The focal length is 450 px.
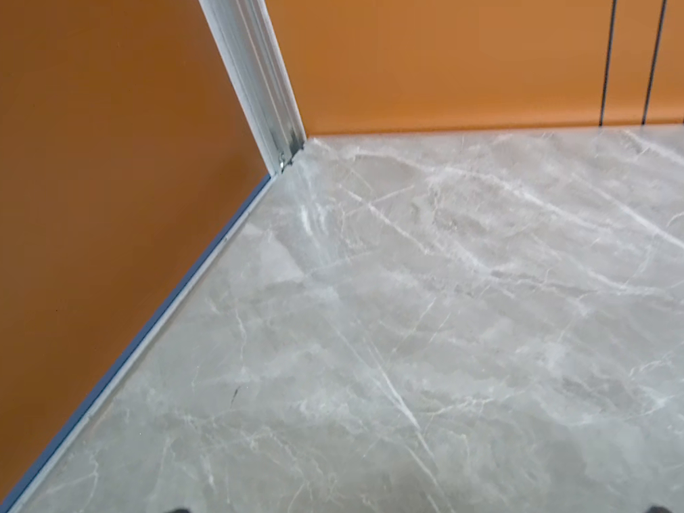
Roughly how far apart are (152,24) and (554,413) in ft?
1.315

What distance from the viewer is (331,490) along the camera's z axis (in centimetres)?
21.1

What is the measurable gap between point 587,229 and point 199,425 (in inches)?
10.38

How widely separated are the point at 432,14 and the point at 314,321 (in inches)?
11.36

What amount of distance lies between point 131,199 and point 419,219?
0.225m

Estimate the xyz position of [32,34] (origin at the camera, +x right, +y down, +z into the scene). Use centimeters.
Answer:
(-18.4, -12.6, 32.3)

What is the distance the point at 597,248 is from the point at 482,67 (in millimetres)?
225

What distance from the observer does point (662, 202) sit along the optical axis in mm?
283

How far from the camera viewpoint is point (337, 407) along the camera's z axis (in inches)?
9.55

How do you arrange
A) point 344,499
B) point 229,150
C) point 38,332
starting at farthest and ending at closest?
1. point 229,150
2. point 38,332
3. point 344,499

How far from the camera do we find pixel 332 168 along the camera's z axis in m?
0.436

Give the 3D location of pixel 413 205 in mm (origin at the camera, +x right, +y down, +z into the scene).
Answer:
(59, -37, 358)

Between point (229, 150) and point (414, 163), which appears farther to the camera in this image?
point (229, 150)

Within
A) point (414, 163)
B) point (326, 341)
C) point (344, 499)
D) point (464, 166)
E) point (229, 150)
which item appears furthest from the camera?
point (229, 150)

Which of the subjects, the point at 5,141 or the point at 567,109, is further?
the point at 567,109

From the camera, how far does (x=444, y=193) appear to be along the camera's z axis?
1.179 ft

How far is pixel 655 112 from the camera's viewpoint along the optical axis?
0.381 metres

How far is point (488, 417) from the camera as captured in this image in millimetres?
211

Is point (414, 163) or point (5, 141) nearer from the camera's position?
point (5, 141)

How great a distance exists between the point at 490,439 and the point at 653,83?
1.146ft

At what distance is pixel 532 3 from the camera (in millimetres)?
373

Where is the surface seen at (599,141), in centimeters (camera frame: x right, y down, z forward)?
(21.8, -9.1, 35.4)

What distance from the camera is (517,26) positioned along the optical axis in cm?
38.8
